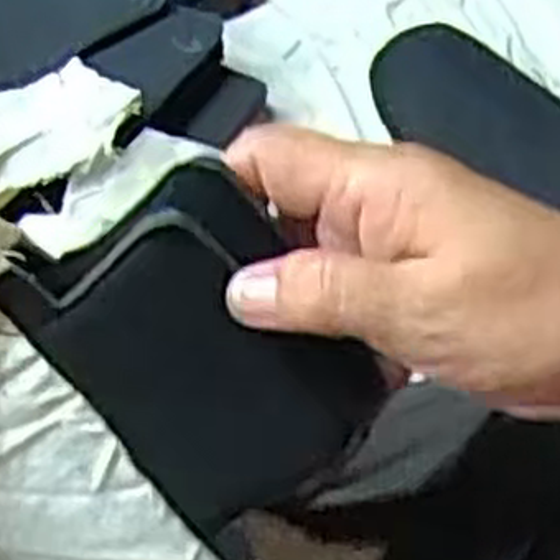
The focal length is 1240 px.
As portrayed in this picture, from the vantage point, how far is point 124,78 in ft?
1.630

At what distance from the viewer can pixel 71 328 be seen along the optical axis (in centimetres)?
33.1

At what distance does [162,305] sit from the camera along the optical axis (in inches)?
12.91

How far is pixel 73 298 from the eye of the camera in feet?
1.079

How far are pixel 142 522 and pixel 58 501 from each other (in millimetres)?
26

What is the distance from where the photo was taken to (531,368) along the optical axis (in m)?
0.305

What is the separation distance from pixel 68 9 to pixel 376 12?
132 mm

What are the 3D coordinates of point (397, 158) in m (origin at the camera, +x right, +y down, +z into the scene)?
(0.030, -0.031, 0.317)

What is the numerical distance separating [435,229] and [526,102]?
22.7cm

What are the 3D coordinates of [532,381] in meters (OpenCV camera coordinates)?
(0.062, 0.025, 0.308)

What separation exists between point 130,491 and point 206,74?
0.693ft

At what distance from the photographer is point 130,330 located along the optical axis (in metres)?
0.330

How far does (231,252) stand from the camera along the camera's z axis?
32.7 centimetres

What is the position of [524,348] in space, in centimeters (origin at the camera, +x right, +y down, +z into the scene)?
(5.9, 1.7, 30.3)

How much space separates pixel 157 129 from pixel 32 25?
7.9cm

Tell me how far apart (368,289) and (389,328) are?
0.037 feet

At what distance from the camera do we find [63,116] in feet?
1.582

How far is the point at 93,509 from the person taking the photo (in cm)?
35.8
